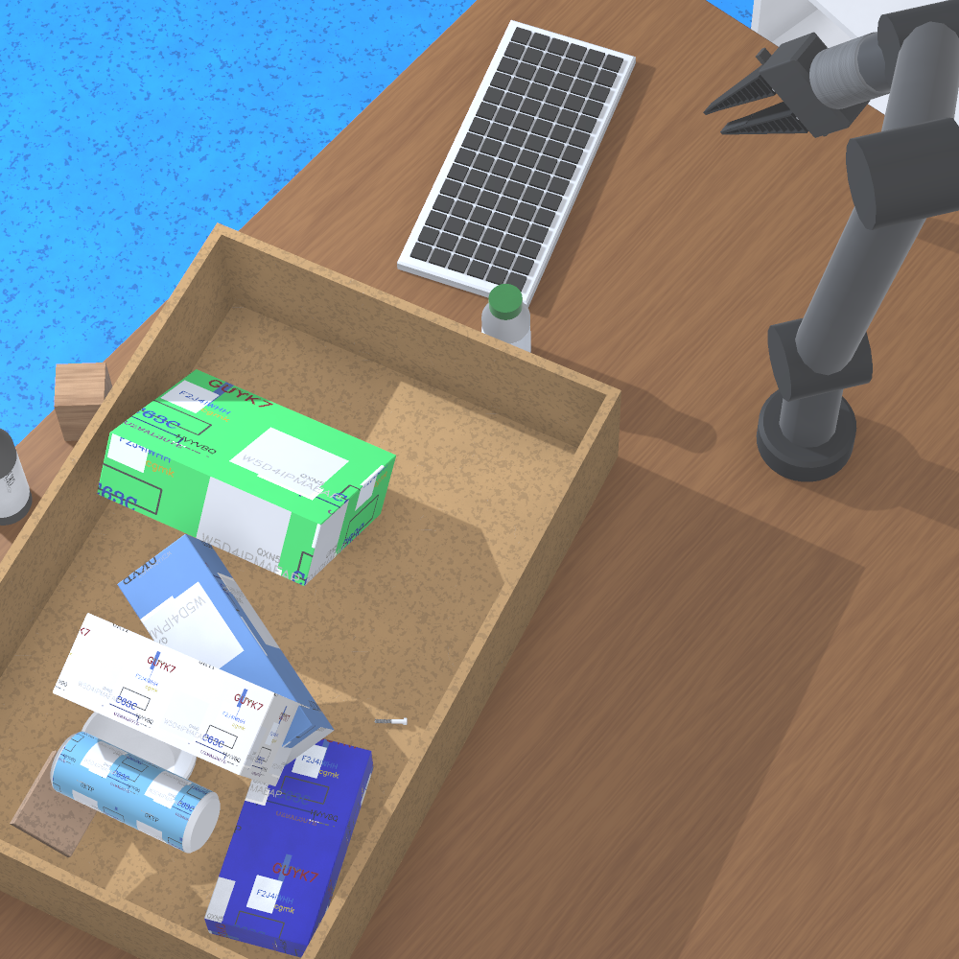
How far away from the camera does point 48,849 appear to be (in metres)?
2.349

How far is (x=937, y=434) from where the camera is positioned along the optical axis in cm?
252.2

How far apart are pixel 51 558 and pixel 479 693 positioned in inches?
15.51

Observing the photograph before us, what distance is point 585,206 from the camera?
8.677 ft

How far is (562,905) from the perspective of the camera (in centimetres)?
232.0

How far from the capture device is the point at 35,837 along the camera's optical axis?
7.529 ft

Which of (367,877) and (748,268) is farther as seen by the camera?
(748,268)

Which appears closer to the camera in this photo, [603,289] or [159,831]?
[159,831]

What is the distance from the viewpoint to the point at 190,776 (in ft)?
7.799

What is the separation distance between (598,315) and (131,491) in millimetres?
484

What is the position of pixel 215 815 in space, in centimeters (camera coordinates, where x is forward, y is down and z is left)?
(225.1, 27.2, 21.3)

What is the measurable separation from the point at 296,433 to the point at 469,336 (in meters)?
0.174

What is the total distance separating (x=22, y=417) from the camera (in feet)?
11.865

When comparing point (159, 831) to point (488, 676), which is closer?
point (159, 831)

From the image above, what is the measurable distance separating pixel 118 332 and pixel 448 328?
4.300 feet

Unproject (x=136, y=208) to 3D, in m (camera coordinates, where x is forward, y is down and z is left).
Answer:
(3.765, -0.366, 0.463)

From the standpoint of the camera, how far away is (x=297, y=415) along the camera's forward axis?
8.128 feet

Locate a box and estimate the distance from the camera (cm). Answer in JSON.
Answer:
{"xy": [290, 850], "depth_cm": 230.3}
